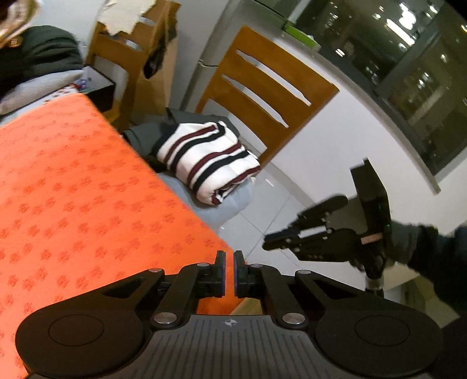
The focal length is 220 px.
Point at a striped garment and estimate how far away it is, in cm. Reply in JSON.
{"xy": [205, 155], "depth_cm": 49.3}
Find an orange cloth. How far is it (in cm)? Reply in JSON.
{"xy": [88, 217], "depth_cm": 17.7}
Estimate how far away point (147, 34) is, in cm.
57.1
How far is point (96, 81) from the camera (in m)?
0.675
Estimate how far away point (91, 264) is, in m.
0.157
